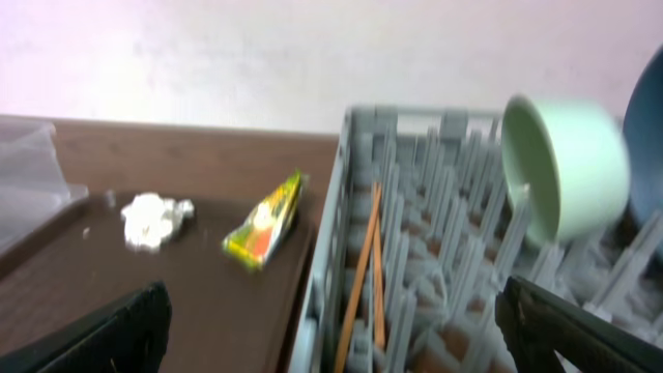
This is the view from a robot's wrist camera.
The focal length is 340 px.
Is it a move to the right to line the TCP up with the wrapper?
No
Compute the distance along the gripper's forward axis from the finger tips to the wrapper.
About 8.6 in
